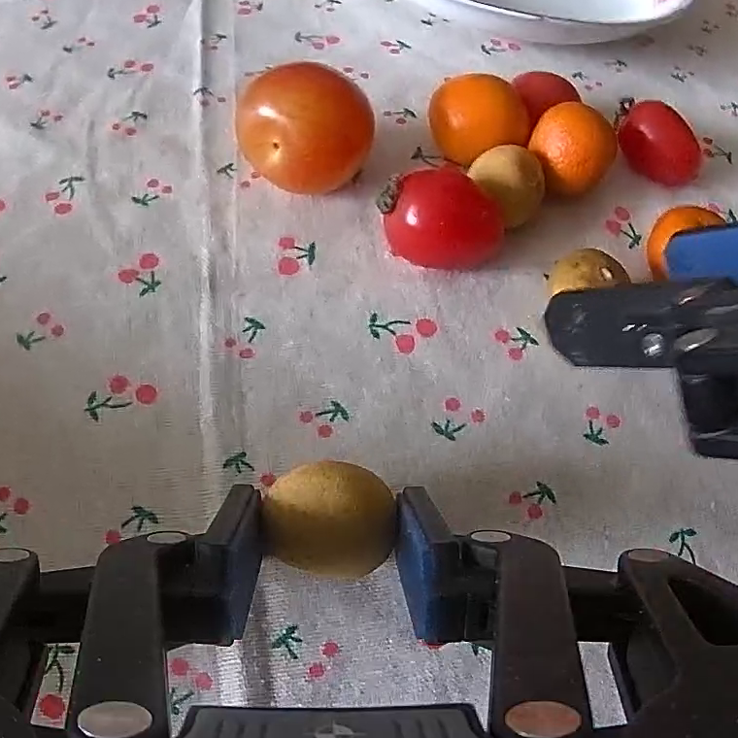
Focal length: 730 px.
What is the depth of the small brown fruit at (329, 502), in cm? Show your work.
Real size ≈ 2.4 cm
Edge pixels: (326, 576), (332, 461)
Size in pixels = √((332 − 326)² + (576 − 461)²) = 115 px
Distance = focal length × real size / size in pixels = 730 × 2.4 / 115 = 15.2 cm
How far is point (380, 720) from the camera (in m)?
0.061
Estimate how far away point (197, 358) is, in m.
0.196
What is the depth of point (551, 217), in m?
0.235
